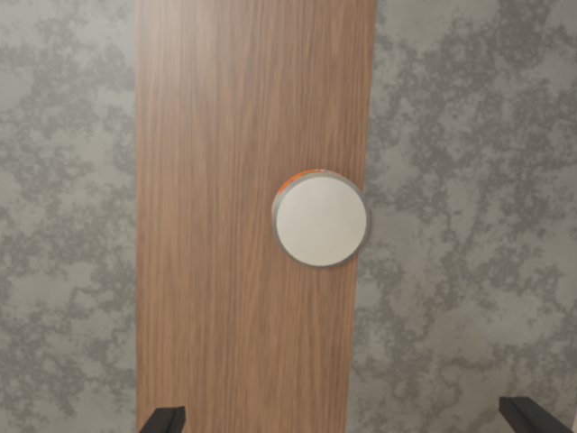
> How far forward until the jaws are level with the can at (319, 219)? Use cm.
29.5 cm.
> Estimate the distance from the camera to point (215, 99). Use cm.
44.6 cm.
> what's the in-plane offset to point (80, 150) from the tool tip's line
Use cm.
Left by 19.7 cm; up by 5.9 cm.
> How big is the sideways gap from the hand to point (215, 99), and which way? Use cm.
Left by 7.9 cm.
> Would moving the gripper 80 cm in its pointing direction leave it still before point (80, 150)? True or false?
False.
> Project the fingertip-to-point (342, 323) vector onto the approach axis: how long is it? Use cm.
33.2 cm.
